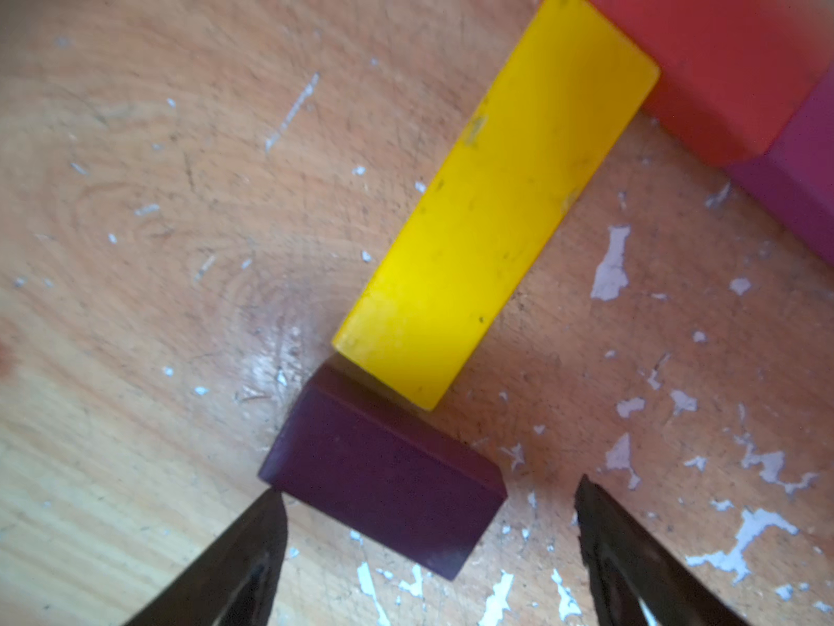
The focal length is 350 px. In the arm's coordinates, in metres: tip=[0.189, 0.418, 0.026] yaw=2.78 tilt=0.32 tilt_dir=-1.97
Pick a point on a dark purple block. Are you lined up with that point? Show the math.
Dark purple block: pixel (357, 457)
Where the gripper would land: (435, 507)
Error right in the picture ≈ -0.021 m
Error up in the picture ≈ 0.015 m
Picture right, in the arm's axes = (cos(yaw), sin(yaw)) = (cos(2.78), sin(2.78)) = (-0.935, 0.354)
Picture up, in the arm's axes = (-sin(yaw), cos(yaw)) = (-0.354, -0.935)
Move = error right * picture right + error up * picture up = -0.021 * (-0.935, 0.354) + 0.015 * (-0.354, -0.935) = (0.014, -0.021) m
New position = tip + move = (0.189, 0.418) + (0.014, -0.021) = (0.203, 0.397) m
Length of the move = sqrt(0.014^2 + (-0.021)^2) = 0.025 m
Lined up (within 0.02 m)? 0.025 >= 0.02, so no
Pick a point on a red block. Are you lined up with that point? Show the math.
Red block: pixel (743, 57)
Where the gripper would land: (435, 507)
Error right in the picture ≈ 0.070 m
Error up in the picture ≈ 0.104 m
Picture right, in the arm's axes = (cos(yaw), sin(yaw)) = (cos(2.78), sin(2.78)) = (-0.935, 0.354)
Picture up, in the arm's axes = (-sin(yaw), cos(yaw)) = (-0.354, -0.935)
Move = error right * picture right + error up * picture up = 0.070 * (-0.935, 0.354) + 0.104 * (-0.354, -0.935) = (-0.102, -0.072) m
New position = tip + move = (0.189, 0.418) + (-0.102, -0.072) = (0.087, 0.346) m
Length of the move = sqrt((-0.102)^2 + (-0.072)^2) = 0.125 m
Lined up (within 0.02 m)? 0.125 >= 0.02, so no
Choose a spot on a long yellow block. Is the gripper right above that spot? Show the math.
Long yellow block: pixel (576, 79)
Where the gripper would land: (435, 507)
Error right in the picture ≈ 0.033 m
Error up in the picture ≈ 0.100 m
Picture right, in the arm's axes = (cos(yaw), sin(yaw)) = (cos(2.78), sin(2.78)) = (-0.935, 0.354)
Picture up, in the arm's axes = (-sin(yaw), cos(yaw)) = (-0.354, -0.935)
Move = error right * picture right + error up * picture up = 0.033 * (-0.935, 0.354) + 0.100 * (-0.354, -0.935) = (-0.066, -0.082) m
New position = tip + move = (0.189, 0.418) + (-0.066, -0.082) = (0.123, 0.336) m
Length of the move = sqrt((-0.066)^2 + (-0.082)^2) = 0.105 m
Lined up (within 0.02 m)? 0.105 >= 0.02, so no
